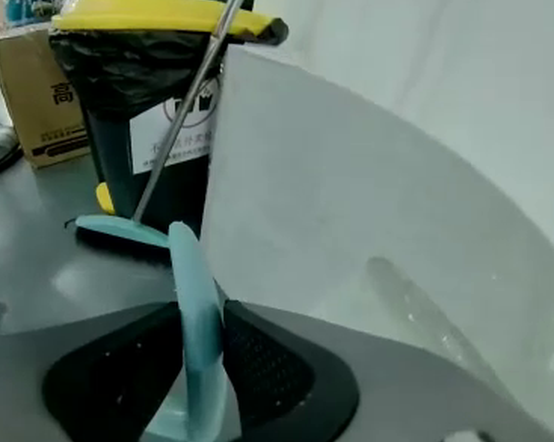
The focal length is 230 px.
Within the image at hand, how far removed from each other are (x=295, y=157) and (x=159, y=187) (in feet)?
1.065

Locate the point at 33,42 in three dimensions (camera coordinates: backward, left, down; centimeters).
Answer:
(-28.2, 64.6, -51.2)

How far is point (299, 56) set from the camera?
15.70 inches

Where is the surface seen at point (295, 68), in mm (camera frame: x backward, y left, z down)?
(-216, -27, -158)

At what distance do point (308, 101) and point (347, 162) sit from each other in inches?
2.89

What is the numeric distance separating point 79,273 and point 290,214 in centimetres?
53.4

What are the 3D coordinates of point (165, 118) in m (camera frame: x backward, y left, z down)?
(-0.334, 0.185, -0.178)

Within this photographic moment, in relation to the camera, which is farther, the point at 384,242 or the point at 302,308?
the point at 302,308

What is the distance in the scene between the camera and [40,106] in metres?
0.414

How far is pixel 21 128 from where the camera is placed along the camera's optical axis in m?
0.404

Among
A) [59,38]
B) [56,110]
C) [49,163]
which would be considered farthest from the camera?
[49,163]

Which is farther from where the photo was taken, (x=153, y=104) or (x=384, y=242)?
(x=153, y=104)

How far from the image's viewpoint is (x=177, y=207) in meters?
0.540

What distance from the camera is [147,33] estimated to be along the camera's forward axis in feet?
0.655

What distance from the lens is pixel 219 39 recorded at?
27.1 centimetres

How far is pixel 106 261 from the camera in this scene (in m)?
0.478

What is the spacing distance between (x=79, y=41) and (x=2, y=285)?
2.032 feet

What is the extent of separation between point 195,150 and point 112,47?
27.0 centimetres

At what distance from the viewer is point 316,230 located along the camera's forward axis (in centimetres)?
29.3

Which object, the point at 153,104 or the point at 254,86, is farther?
the point at 153,104

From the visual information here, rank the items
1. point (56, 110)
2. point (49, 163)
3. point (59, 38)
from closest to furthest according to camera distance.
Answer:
point (59, 38) < point (56, 110) < point (49, 163)

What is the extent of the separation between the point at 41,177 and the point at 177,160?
0.632 meters

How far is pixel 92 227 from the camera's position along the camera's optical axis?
1.417 feet
